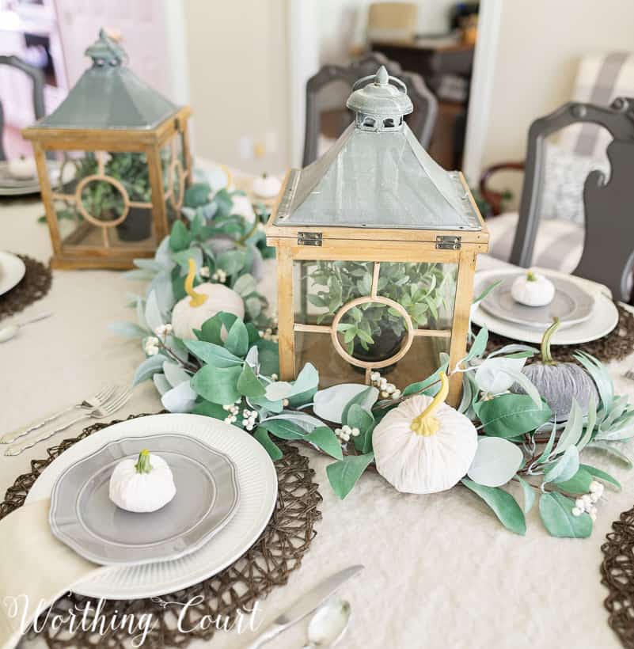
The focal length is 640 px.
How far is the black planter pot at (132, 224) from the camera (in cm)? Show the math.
Opposite edges: (134, 207), (134, 242)
Actual span ~ 7.0 cm
Apparent span = 242 - 207 = 35 px
Distance = focal length * actual span / apparent span = 640 * 7.0 / 35 = 128.0 cm
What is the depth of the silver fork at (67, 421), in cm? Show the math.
Opposite edges: (4, 449), (133, 391)
Actual span ~ 19.5 cm
Apparent span = sqrt((133 - 4)**2 + (449 - 391)**2) = 141 px
Distance = focal length * actual span / apparent span = 640 * 19.5 / 141 = 88.5 cm
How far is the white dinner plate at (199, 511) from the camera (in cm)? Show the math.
Opposite edges: (26, 499), (277, 499)
Actual span ~ 26.8 cm
Apparent span = 277 - 26 = 251 px
Distance = focal length * actual span / apparent span = 640 * 26.8 / 251 = 68.3 cm
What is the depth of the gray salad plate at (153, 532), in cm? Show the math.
Opposite edges: (50, 498), (238, 498)
Actual span ~ 19.6 cm
Apparent span = 238 - 50 = 188 px
Distance = focal length * actual span / apparent span = 640 * 19.6 / 188 = 66.7 cm
